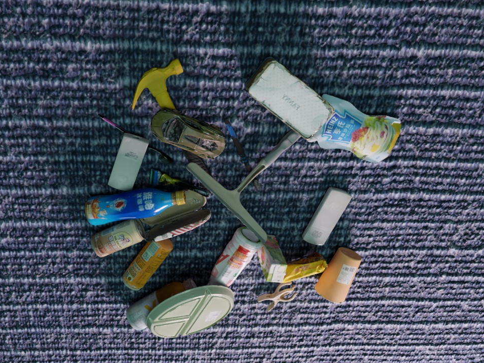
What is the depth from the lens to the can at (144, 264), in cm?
110.2
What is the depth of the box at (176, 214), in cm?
103.7
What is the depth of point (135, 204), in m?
0.98
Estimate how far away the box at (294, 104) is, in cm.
92.5
